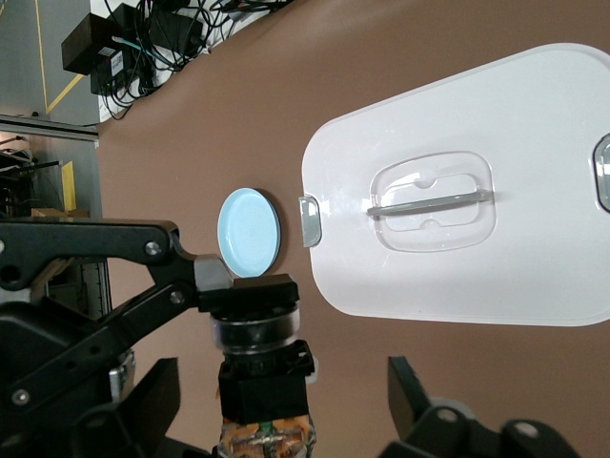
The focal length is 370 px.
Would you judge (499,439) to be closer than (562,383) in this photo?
Yes

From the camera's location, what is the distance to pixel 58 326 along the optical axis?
0.12 metres

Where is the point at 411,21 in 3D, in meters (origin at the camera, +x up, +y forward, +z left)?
(0.304, 0.532, -0.151)

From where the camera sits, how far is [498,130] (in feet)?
1.08

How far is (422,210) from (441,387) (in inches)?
11.74

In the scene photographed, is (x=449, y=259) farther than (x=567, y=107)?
Yes

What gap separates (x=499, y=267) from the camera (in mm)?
333

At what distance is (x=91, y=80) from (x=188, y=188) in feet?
1.95

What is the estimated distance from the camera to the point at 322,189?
0.46 meters

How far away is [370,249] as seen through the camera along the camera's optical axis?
0.42 meters

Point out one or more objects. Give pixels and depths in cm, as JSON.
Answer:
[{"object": "orange switch", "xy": [263, 377], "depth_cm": 13.4}]

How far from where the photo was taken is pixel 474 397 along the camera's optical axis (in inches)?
19.65

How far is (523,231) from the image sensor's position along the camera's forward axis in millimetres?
319

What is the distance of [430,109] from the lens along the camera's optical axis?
1.204 ft

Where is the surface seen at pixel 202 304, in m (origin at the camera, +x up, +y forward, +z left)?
(-0.026, 0.130, 0.037)

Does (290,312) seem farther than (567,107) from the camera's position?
No

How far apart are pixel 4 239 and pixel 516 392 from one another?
1.788 feet

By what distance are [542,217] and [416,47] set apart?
337mm
